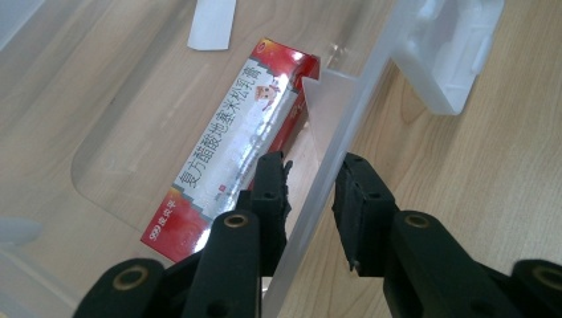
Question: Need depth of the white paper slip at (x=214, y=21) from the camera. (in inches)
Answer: 8.8 in

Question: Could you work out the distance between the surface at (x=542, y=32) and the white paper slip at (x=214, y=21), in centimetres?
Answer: 22.8 cm

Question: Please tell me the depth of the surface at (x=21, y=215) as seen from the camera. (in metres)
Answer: 0.202 m

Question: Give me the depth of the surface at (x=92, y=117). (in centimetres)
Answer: 21.4 cm

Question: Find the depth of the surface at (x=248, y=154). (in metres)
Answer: 0.160 m

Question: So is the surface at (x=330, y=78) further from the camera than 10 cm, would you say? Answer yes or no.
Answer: yes

